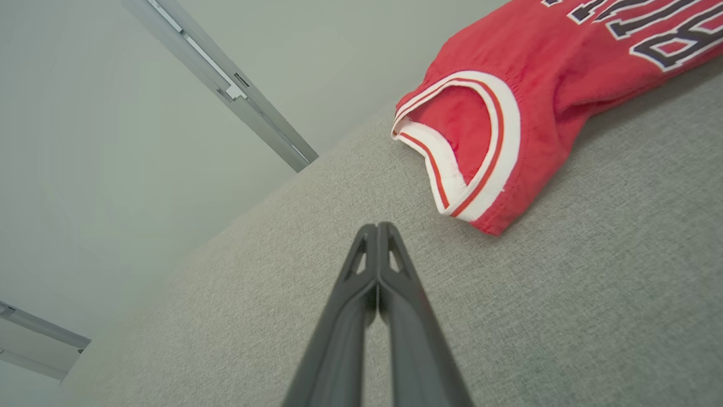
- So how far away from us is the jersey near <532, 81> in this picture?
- 20.4 centimeters
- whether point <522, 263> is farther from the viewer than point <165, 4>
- Nope
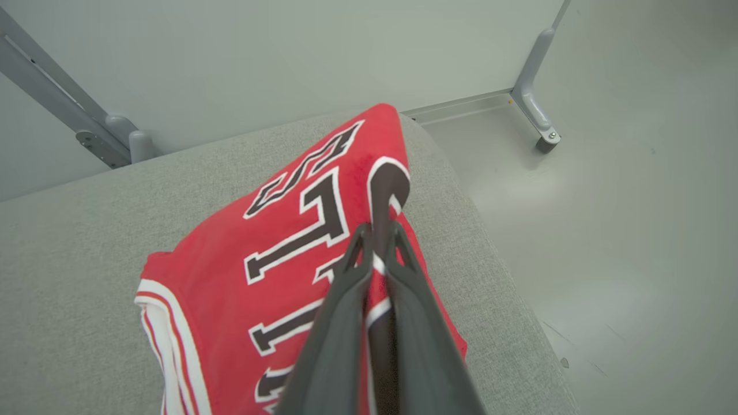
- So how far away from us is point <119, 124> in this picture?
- 47.9 centimeters
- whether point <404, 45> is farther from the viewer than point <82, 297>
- Yep
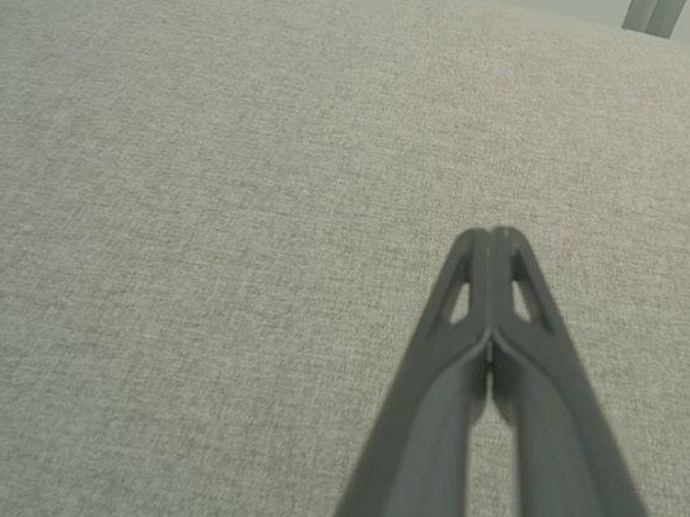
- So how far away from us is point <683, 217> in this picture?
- 22.9 centimeters
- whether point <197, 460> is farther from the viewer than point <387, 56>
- Nope
